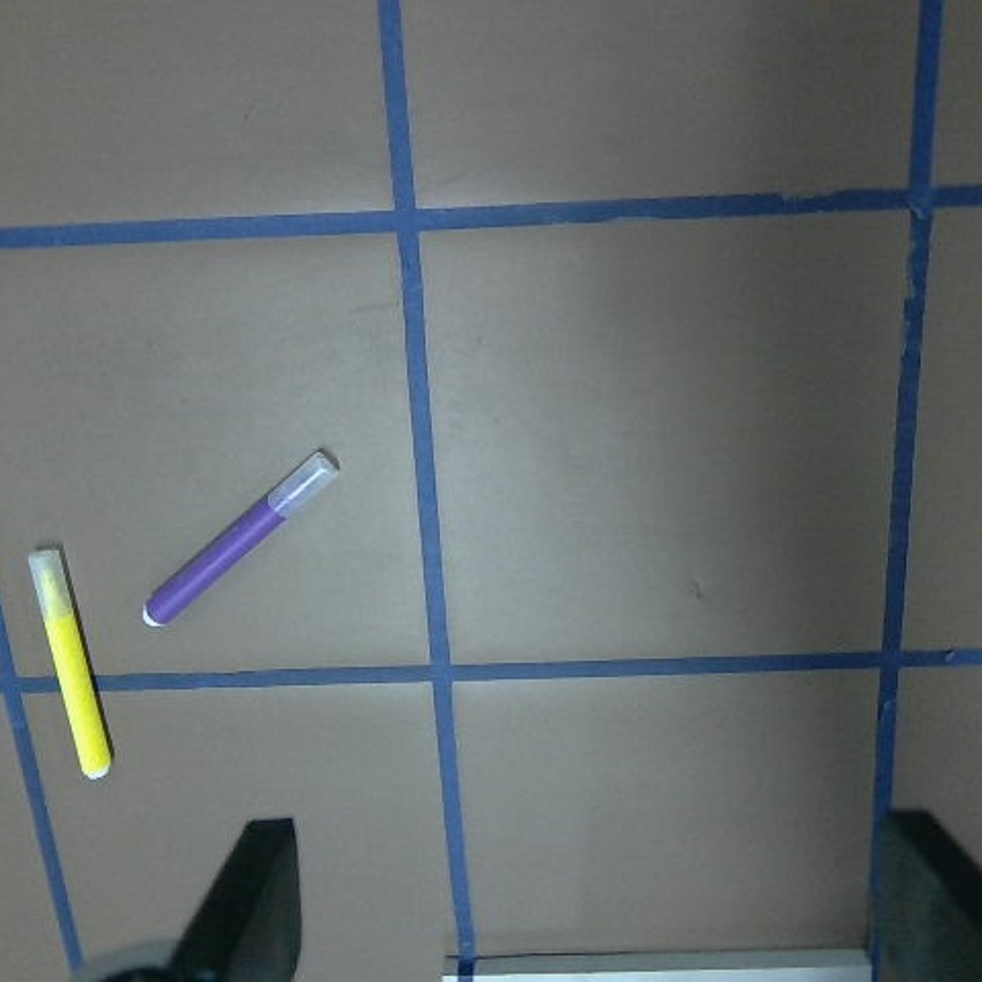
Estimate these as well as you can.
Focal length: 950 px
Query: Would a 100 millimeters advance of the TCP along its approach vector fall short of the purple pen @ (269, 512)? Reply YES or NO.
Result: YES
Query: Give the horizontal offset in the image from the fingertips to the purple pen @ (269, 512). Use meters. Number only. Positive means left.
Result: 0.139
